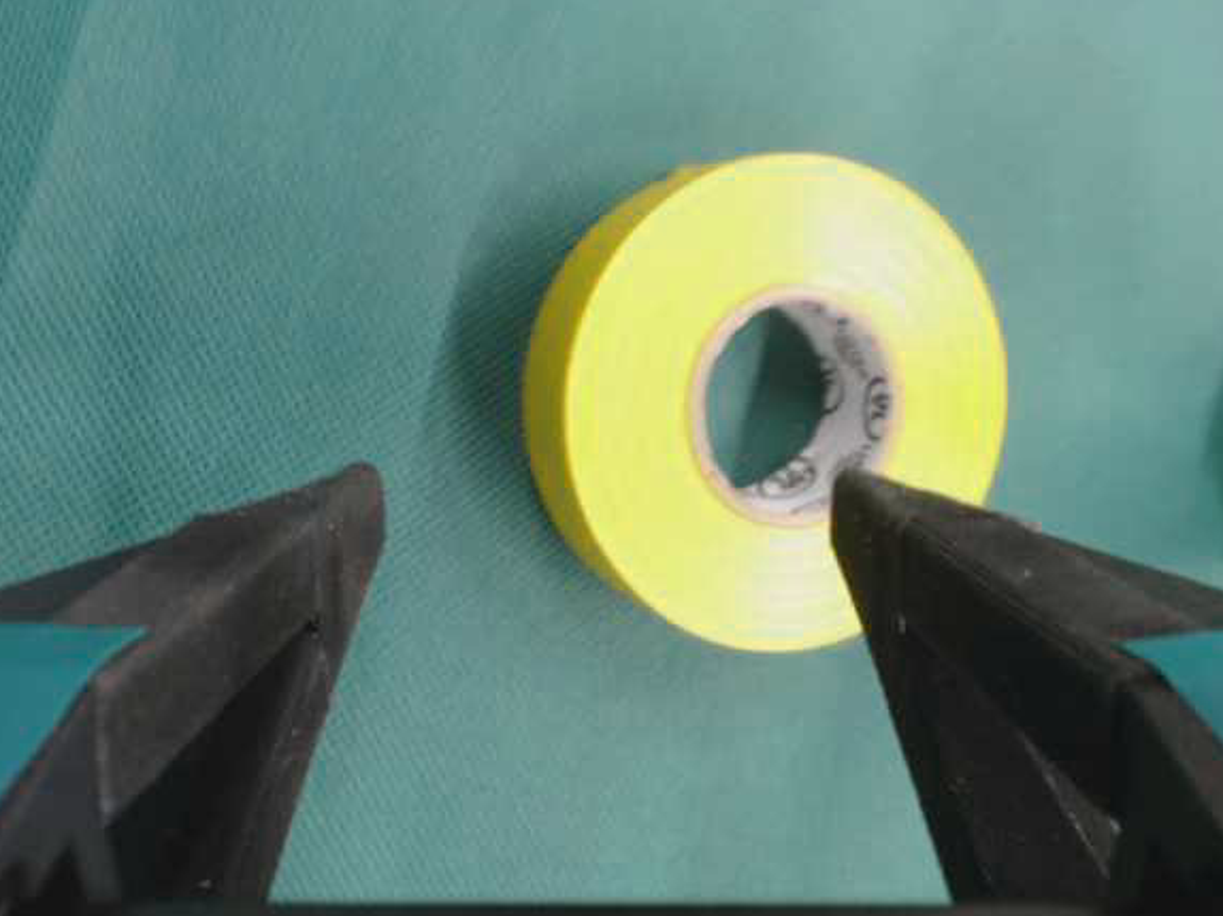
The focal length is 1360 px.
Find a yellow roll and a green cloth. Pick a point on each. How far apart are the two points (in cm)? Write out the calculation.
Yellow roll: pixel (819, 239), depth ≈ 21.0 cm
Green cloth: pixel (254, 199), depth ≈ 19.3 cm
Difference across the image ≈ 8.3 cm
Depth difference = 21.0 − 19.3 = 1.7 cm
Straight-line distance = √(difference across the image² + depth difference²) = √(8.3² + 1.7²) = 8.5 cm
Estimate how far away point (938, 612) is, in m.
0.134
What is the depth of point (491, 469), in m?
0.211
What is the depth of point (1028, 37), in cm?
24.4
